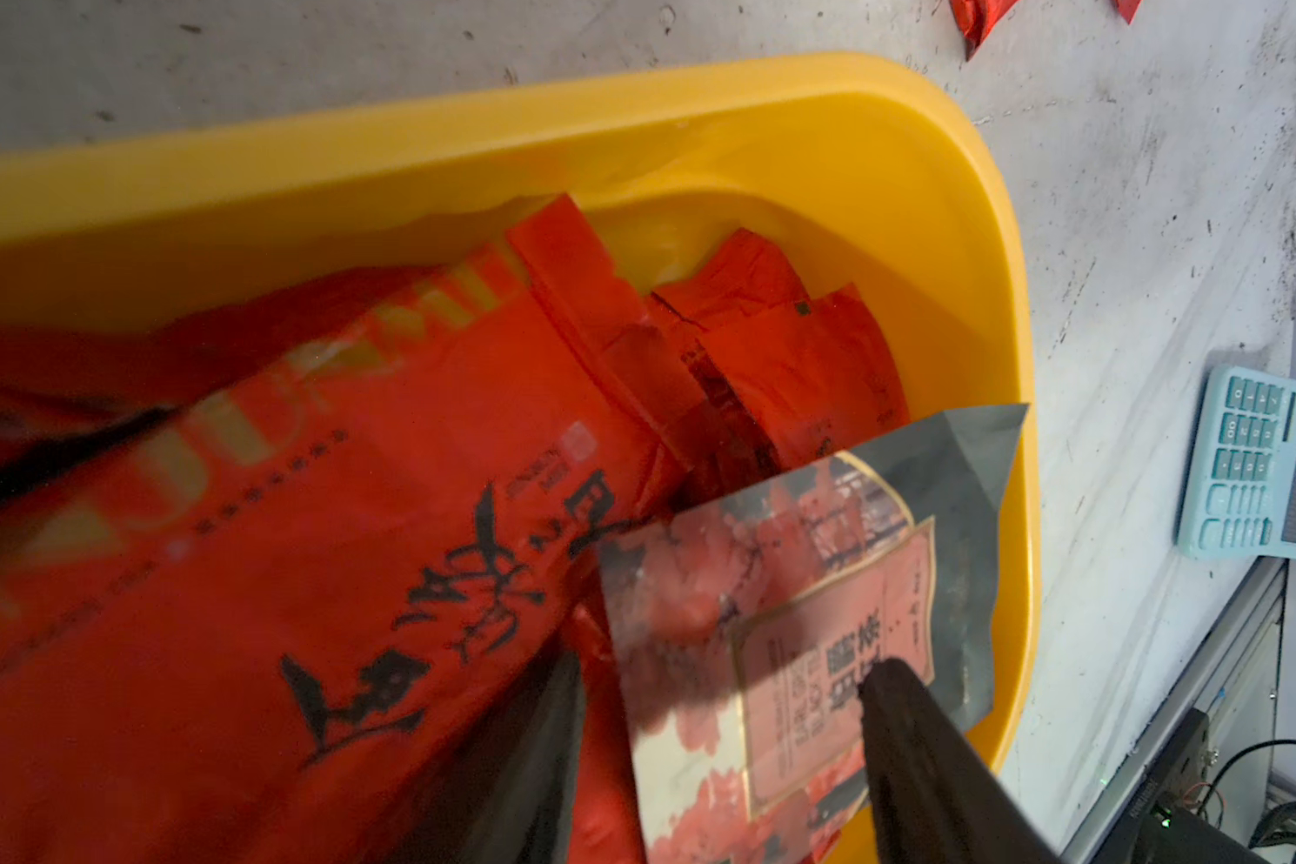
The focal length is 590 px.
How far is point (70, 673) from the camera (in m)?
0.059
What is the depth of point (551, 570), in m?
0.086
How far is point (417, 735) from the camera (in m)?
0.074
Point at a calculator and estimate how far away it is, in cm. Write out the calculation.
Pixel: (1269, 425)
Opposite edges: (1245, 555), (1280, 378)
Size in the image = sqrt((1280 - 1245)^2 + (555 - 378)^2) = 180 px
Physical size ≈ 11.7 cm
Depth = focal length * physical size / size in the image = 590 * 11.7 / 180 = 38.4 cm
